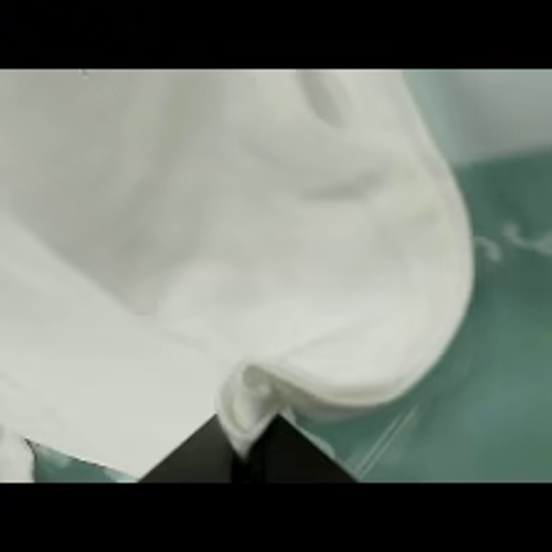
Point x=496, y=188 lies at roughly 15.1 centimeters from the camera.
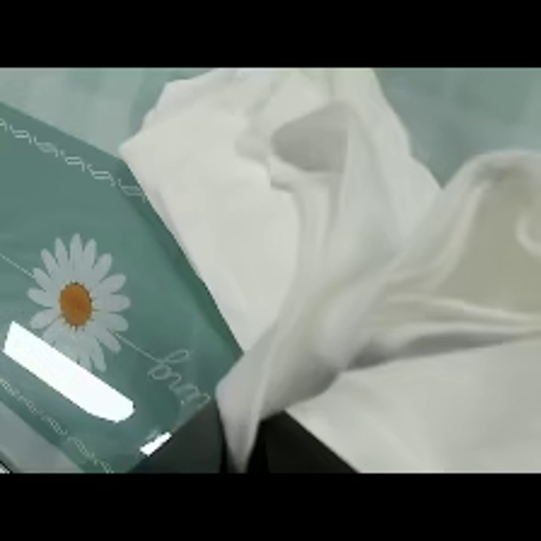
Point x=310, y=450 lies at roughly 14.7 centimeters from the camera.
